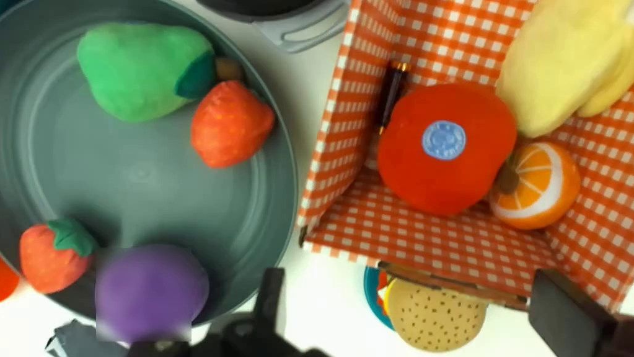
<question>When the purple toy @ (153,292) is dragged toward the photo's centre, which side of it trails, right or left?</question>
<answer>left</answer>
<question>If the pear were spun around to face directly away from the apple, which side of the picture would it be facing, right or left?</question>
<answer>left</answer>
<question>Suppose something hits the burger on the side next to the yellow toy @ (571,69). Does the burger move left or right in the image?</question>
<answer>left</answer>
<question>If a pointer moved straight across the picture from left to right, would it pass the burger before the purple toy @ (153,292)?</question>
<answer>no</answer>
